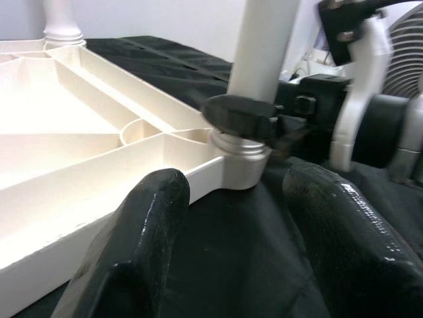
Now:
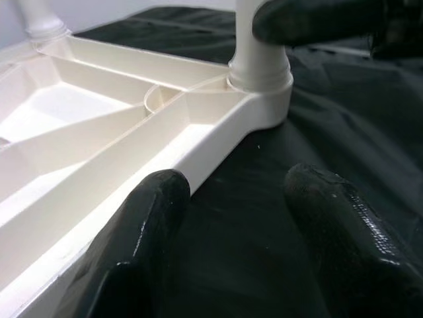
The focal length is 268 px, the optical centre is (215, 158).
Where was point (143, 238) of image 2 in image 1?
on the gripper
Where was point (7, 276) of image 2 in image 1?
out of view
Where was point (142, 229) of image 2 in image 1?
on the gripper
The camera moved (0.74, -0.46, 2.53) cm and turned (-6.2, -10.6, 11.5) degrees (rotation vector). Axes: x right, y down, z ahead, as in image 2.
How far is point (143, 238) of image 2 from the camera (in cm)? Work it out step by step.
Same point in image 1: it moves with the camera, so can't triangulate
Depth ≈ 5.9 cm
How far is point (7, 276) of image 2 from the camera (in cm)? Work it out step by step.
Same point in image 1: out of view, so can't triangulate
Depth ≈ 12.1 cm
